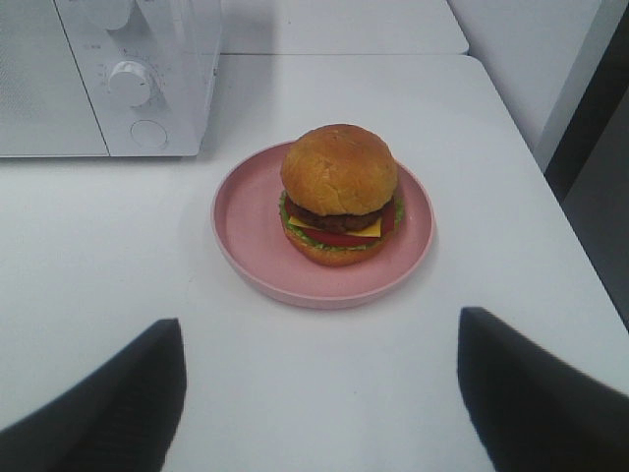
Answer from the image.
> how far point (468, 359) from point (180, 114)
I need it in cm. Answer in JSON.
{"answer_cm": 42.7}
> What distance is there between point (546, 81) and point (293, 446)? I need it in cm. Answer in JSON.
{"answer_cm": 46.9}
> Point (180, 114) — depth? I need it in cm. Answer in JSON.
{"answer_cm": 48.3}
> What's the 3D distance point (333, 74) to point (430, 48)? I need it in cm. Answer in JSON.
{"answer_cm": 16.3}
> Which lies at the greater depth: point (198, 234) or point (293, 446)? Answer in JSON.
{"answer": "point (198, 234)"}
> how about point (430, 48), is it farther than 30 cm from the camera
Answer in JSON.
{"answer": true}
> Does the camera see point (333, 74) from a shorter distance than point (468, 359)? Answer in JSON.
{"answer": false}
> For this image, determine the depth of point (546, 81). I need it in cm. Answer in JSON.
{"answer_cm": 55.7}
